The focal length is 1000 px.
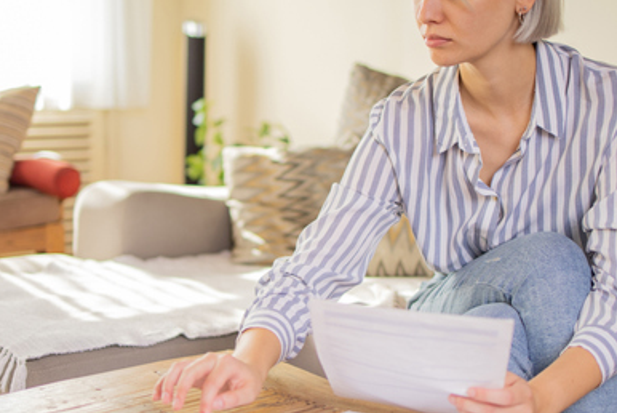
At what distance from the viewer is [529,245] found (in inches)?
49.6

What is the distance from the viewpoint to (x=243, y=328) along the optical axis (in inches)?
48.5

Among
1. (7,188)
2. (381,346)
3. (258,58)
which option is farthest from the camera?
(258,58)

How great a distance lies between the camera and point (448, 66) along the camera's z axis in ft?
4.64

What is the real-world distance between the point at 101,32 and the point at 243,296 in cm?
229

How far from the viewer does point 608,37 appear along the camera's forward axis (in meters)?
2.72

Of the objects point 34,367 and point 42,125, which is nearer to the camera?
point 34,367

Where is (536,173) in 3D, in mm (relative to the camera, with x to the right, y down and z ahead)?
(319, -46, 1394)

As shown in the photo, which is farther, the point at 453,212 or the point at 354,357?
the point at 453,212

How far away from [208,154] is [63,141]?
61 centimetres

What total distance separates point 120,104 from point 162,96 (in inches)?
12.0

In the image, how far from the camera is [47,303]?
2.03 m

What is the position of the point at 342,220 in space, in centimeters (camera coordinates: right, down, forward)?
(5, 2, 138)

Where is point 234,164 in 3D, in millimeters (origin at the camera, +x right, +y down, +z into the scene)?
(-201, -114, 2699)

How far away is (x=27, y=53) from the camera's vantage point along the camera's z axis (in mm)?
3965

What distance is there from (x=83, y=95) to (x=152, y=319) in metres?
2.42

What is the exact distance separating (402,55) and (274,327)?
231 cm

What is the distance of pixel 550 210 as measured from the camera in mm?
1394

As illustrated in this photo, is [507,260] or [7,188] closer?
[507,260]

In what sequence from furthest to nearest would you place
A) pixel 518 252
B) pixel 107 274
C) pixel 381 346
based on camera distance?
1. pixel 107 274
2. pixel 518 252
3. pixel 381 346

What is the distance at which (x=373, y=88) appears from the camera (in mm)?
2798

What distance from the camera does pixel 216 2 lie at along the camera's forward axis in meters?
4.25

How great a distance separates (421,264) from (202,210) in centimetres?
64
